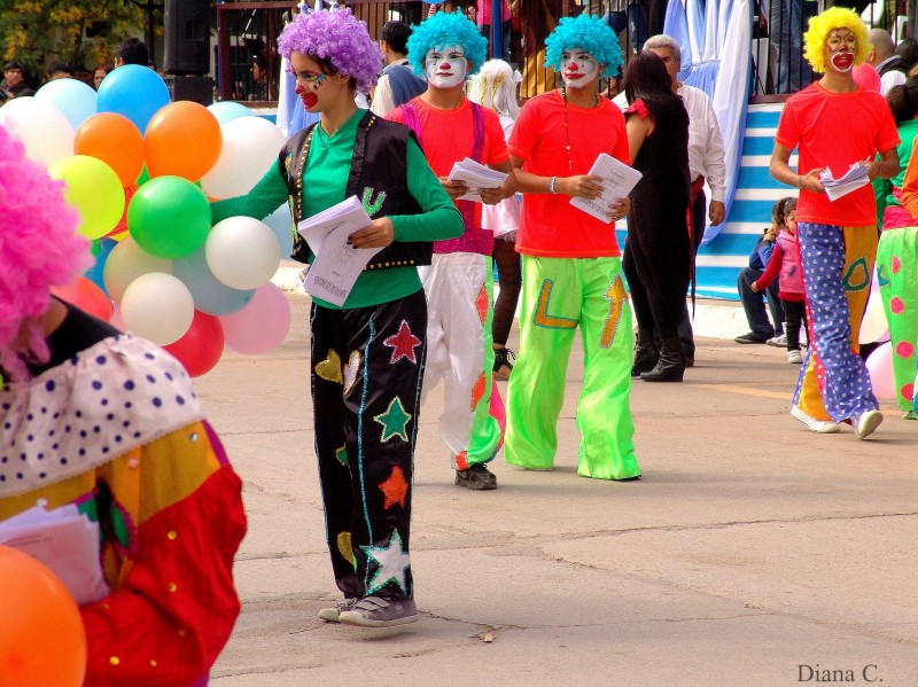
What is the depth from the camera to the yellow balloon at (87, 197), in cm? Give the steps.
Edges: (66, 156), (108, 234)
Real size across the line of sight ≈ 27.6 cm
Apparent size = √((108 − 66)² + (234 − 156)²) = 89 px
Focal length ≈ 3110 px
Distance from the camera = focal length × real size ÷ apparent size = 3110 × 27.6 ÷ 89 = 964.4 cm
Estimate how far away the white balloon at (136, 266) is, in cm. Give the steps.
Edges: (109, 295), (171, 261)
Real size across the line of sight ≈ 23.1 cm
Apparent size = √((171 − 109)² + (295 − 261)²) = 71 px
Distance from the camera = focal length × real size ÷ apparent size = 3110 × 23.1 ÷ 71 = 1011.8 cm
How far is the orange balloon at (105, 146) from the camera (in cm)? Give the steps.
Edges: (81, 124), (143, 168)
Real size across the line of sight ≈ 24.9 cm
Apparent size = √((143 − 81)² + (168 − 124)²) = 76 px
Distance from the camera = focal length × real size ÷ apparent size = 3110 × 24.9 ÷ 76 = 1018.9 cm
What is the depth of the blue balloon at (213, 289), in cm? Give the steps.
Edges: (178, 259), (238, 311)
Real size across the line of sight ≈ 26.4 cm
Apparent size = √((238 − 178)² + (311 − 259)²) = 79 px
Distance from the camera = focal length × real size ÷ apparent size = 3110 × 26.4 ÷ 79 = 1039.3 cm
